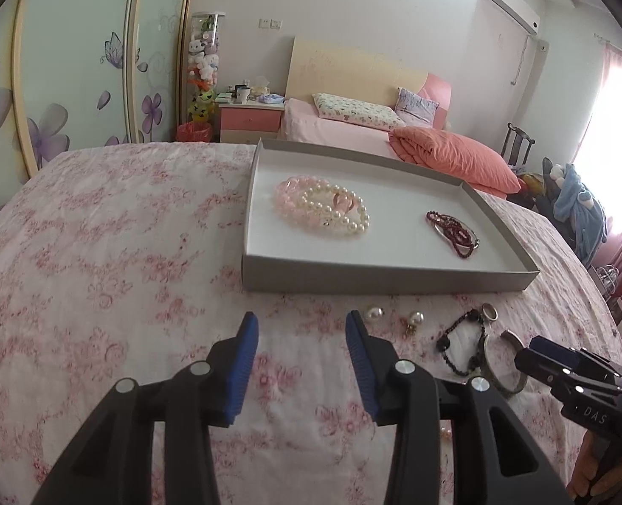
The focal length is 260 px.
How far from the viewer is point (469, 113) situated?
2086 mm

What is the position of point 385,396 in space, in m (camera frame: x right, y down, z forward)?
(0.023, 0.043, 0.067)

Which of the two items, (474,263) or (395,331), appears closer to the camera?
(395,331)

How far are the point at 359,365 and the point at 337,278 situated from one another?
89mm

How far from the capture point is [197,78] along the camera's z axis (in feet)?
4.887

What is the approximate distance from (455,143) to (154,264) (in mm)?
1410

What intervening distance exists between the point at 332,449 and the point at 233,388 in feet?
0.279

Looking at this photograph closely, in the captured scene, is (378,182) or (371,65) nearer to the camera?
(378,182)

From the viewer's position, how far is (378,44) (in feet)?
5.306

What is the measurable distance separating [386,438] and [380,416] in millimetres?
87

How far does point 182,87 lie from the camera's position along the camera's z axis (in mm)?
1591

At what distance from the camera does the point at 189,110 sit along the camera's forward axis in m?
1.663

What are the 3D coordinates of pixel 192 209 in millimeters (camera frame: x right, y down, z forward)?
(-115, -43, 234)

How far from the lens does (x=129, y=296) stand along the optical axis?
5.95 inches

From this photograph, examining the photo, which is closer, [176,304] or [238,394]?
[238,394]

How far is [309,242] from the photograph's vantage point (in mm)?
227

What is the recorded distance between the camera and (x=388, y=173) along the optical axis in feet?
1.151
